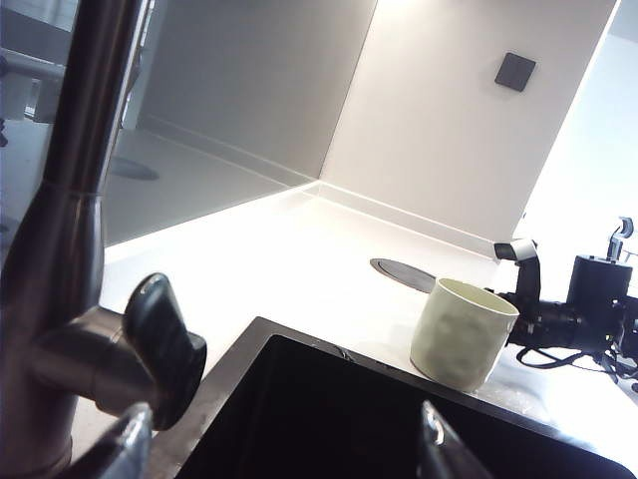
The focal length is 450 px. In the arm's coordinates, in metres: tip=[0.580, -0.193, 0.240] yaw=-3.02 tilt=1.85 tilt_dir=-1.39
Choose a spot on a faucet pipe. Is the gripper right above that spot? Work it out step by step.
Faucet pipe: pixel (70, 200)
Where the gripper would land: below the picture
Offset right in the picture ≈ -0.101 m
Offset up in the picture ≈ 0.101 m
Picture right, in the arm's axes = (cos(yaw), sin(yaw)) = (cos(-3.02), sin(-3.02)) = (-0.993, -0.121)
Picture up, in the arm's axes = (-sin(yaw), cos(yaw)) = (0.121, -0.993)
Move = offset right · picture right + offset up · picture up = -0.101 · (-0.993, -0.121) + 0.101 · (0.121, -0.993) = (0.113, -0.088) m
Target = tip + move = (0.580, -0.193) + (0.113, -0.088) = (0.693, -0.281) m
Length of the move = √(0.113² + (-0.088)²) = 0.143 m
Lined up (within 0.02 m)? 0.143 ≥ 0.02, so no
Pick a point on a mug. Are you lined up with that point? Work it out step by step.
Mug: pixel (464, 334)
Where the gripper would land: below the picture
Offset right in the picture ≈ 0.171 m
Offset up in the picture ≈ 0.340 m
Picture right, in the arm's axes = (cos(yaw), sin(yaw)) = (cos(-3.02), sin(-3.02)) = (-0.993, -0.121)
Picture up, in the arm's axes = (-sin(yaw), cos(yaw)) = (0.121, -0.993)
Move = offset right · picture right + offset up · picture up = 0.171 · (-0.993, -0.121) + 0.340 · (0.121, -0.993) = (-0.129, -0.358) m
Target = tip + move = (0.580, -0.193) + (-0.129, -0.358) = (0.451, -0.551) m
Length of the move = √((-0.129)² + (-0.358)²) = 0.381 m
Lined up (within 0.02 m)? 0.381 ≥ 0.02, so no
